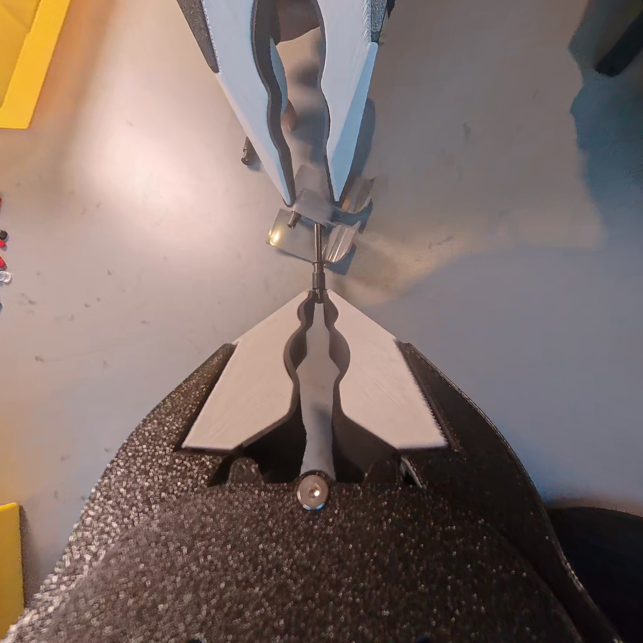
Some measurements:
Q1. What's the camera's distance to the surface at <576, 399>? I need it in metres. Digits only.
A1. 0.133

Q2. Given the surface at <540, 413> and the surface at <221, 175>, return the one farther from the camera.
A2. surface at <221, 175>

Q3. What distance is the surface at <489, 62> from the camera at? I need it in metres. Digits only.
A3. 0.165

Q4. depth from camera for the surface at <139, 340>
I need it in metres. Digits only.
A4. 0.177

